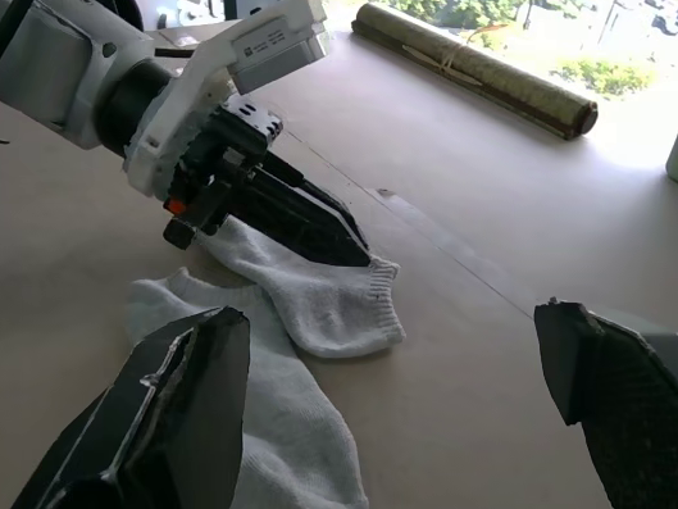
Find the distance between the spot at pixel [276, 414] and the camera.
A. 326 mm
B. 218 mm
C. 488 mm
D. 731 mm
B.
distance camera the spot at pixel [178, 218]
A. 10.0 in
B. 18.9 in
A.
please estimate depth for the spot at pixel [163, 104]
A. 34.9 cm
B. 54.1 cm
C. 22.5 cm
C.
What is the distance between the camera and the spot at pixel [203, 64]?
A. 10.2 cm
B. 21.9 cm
B.
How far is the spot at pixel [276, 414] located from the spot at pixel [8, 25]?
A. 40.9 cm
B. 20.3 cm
B.
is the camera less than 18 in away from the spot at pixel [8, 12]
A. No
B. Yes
B.
